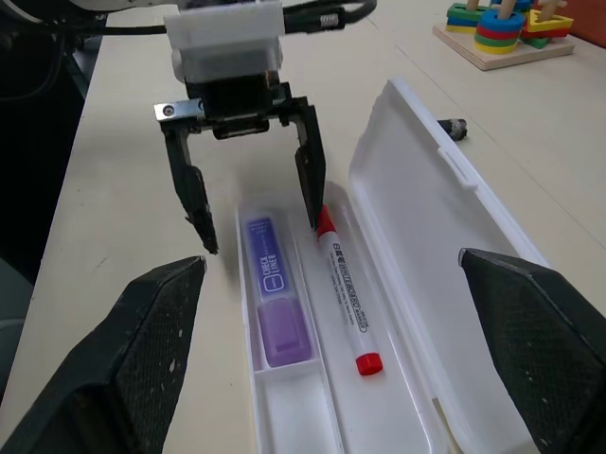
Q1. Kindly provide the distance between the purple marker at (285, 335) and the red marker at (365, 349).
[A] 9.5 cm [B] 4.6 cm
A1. [B] 4.6 cm

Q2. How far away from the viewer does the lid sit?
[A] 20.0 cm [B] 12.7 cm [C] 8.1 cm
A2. [A] 20.0 cm

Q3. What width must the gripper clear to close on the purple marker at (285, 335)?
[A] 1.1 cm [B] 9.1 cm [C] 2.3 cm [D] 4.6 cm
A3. [C] 2.3 cm

